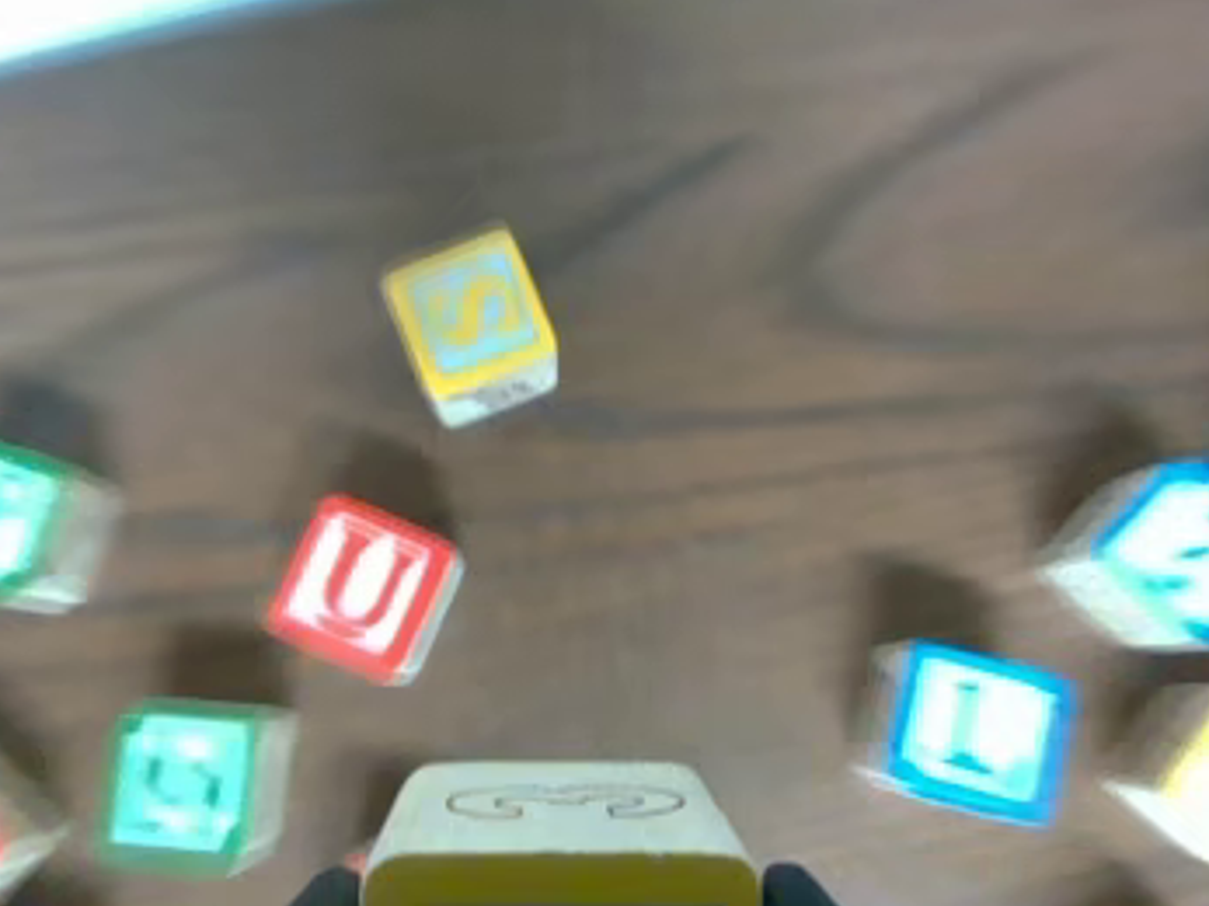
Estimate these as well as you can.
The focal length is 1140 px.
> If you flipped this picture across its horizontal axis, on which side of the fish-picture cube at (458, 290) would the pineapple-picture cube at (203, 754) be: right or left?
Left.
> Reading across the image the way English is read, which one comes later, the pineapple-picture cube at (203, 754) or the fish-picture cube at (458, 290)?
The fish-picture cube.
